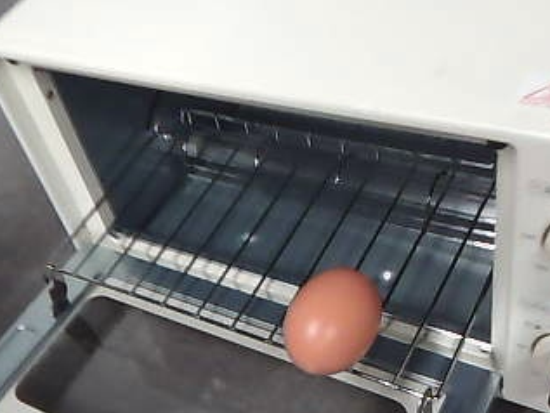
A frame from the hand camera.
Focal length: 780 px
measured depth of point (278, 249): 0.51 m
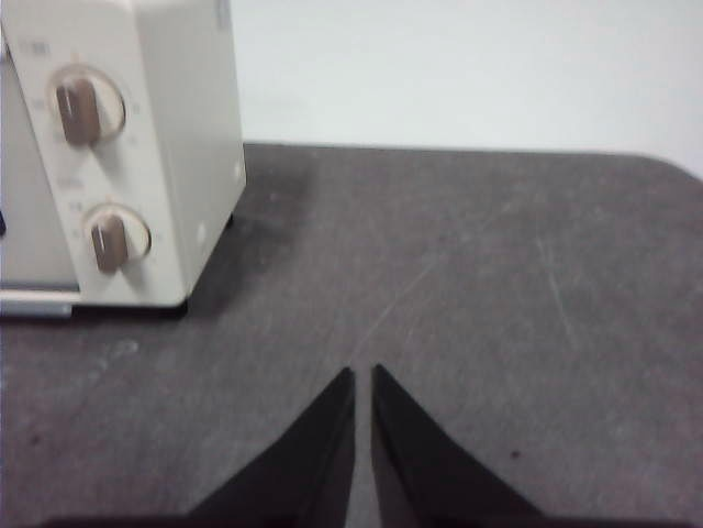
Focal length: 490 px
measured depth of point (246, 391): 0.29 m
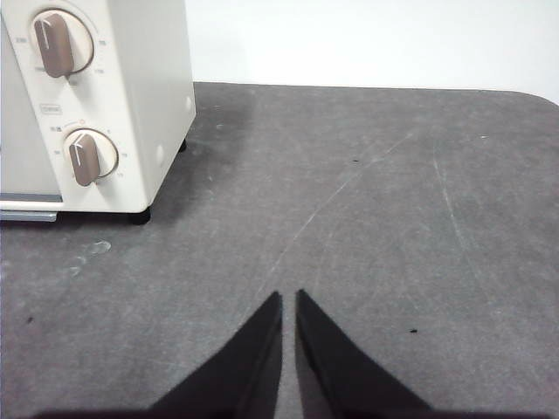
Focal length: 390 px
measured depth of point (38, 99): 0.26 m
